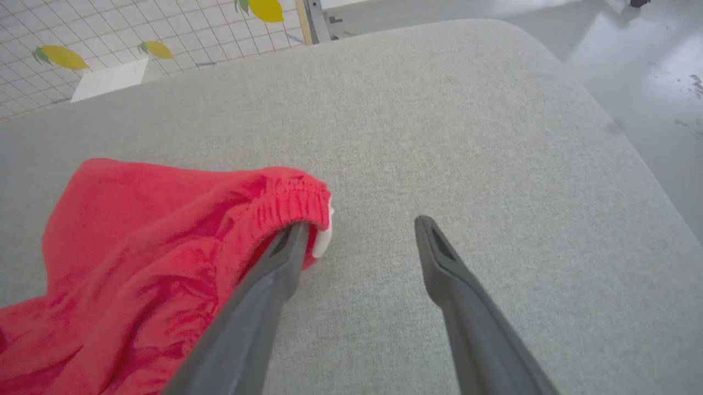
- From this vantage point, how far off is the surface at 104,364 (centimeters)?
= 16.3
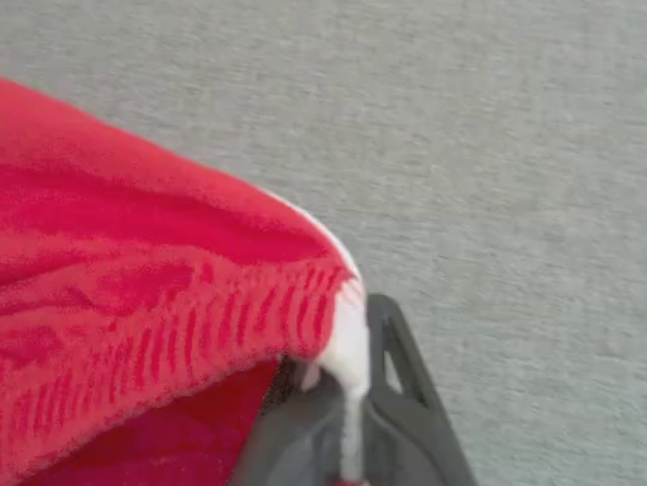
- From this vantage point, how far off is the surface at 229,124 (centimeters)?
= 18.6
